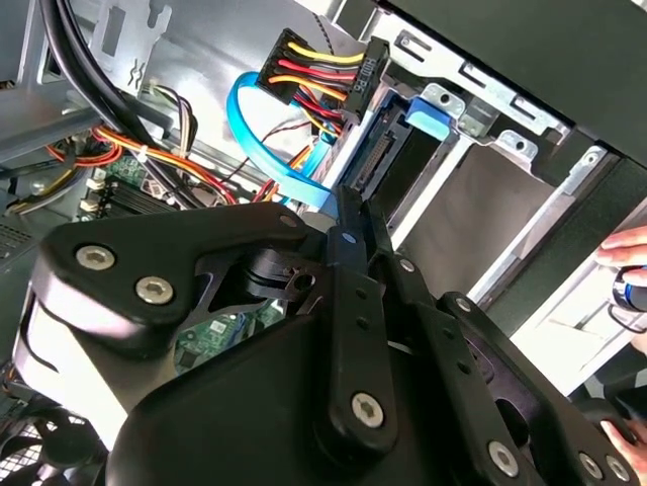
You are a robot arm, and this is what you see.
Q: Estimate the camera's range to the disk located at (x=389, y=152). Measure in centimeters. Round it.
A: 16 cm
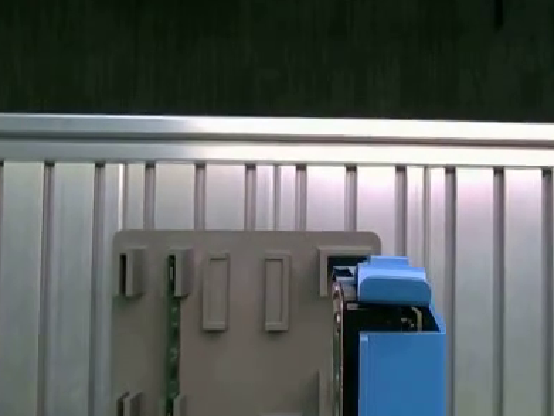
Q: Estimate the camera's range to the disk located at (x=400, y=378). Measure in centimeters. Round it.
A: 12 cm
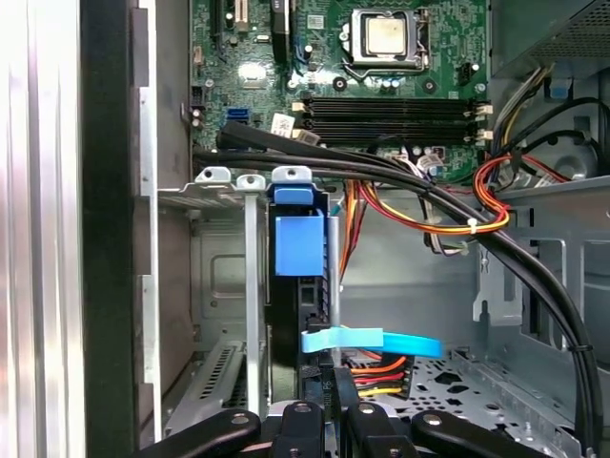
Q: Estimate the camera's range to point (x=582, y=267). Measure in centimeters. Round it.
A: 22 cm
